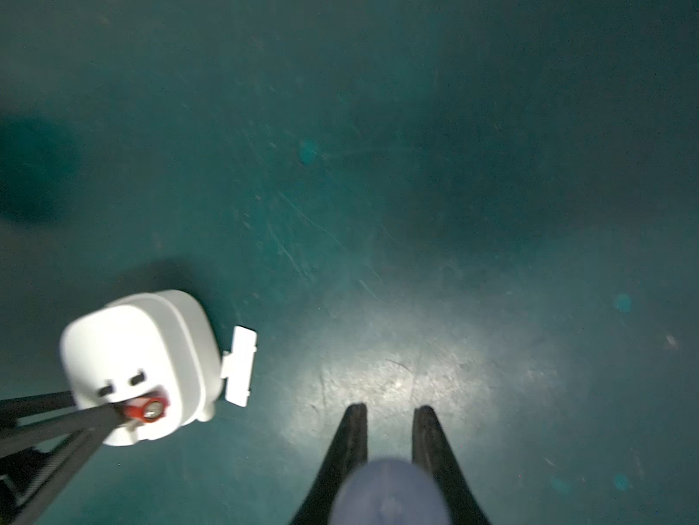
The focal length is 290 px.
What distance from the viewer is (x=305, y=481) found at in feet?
0.76

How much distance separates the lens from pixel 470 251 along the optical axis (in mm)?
181

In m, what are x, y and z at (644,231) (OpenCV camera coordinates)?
(0.169, -0.016, 0.151)

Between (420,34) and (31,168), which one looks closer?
(420,34)

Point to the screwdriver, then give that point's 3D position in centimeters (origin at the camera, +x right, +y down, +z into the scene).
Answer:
(389, 495), at (0.8, 4.1, 5.6)

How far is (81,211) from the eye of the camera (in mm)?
270

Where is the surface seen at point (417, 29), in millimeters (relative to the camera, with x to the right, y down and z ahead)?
(43, -136, 179)

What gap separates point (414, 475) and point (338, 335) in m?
0.15

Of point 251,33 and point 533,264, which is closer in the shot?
point 533,264

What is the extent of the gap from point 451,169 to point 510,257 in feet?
0.21

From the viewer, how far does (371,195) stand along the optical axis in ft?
0.65

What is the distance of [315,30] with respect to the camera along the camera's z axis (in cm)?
19.8

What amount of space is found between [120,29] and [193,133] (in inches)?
3.78

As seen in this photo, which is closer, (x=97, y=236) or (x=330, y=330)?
(x=330, y=330)

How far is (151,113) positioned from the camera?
0.24 m

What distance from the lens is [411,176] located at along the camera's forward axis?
0.19 m

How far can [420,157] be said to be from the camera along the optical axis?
18.5cm

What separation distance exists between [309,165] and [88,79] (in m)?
0.20
